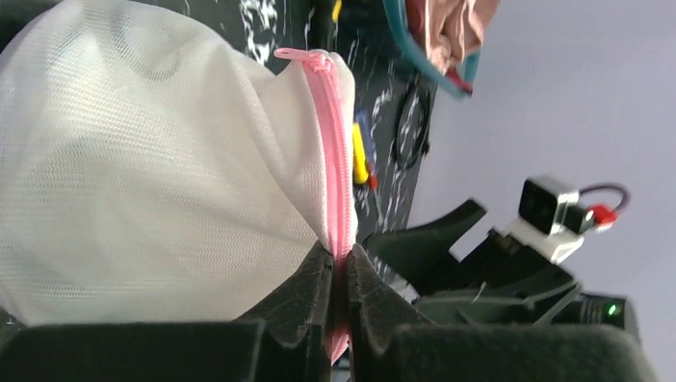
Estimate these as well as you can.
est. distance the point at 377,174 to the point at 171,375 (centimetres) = 58.1
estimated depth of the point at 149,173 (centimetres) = 15.3
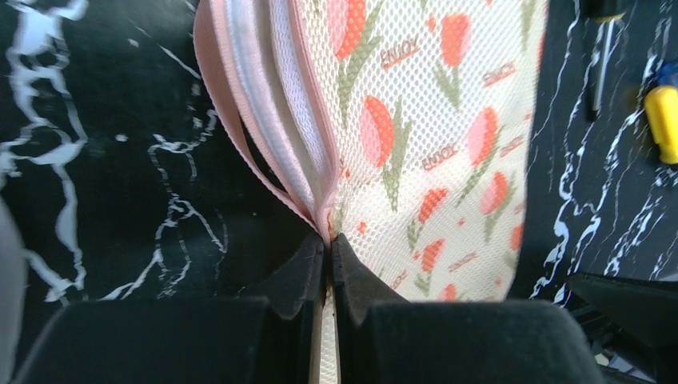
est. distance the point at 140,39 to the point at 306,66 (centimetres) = 7.0
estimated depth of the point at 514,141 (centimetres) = 21.4
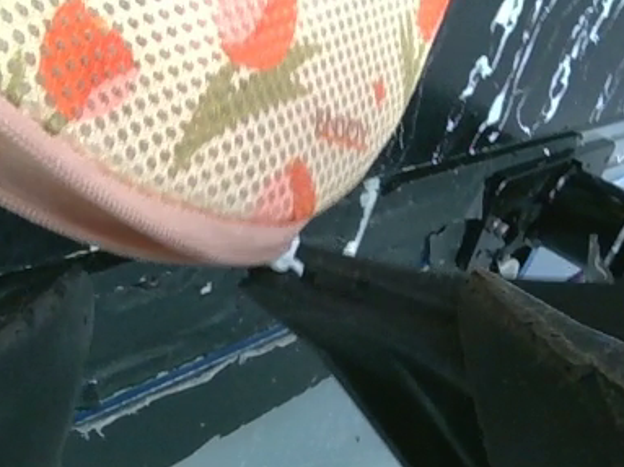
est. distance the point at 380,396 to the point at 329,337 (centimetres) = 2.7
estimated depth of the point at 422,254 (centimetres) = 41.3
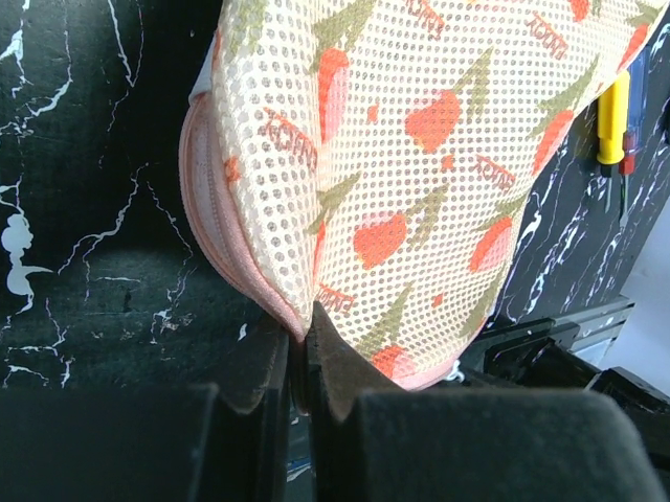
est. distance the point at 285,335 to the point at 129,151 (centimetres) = 8.9
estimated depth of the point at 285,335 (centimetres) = 11.1
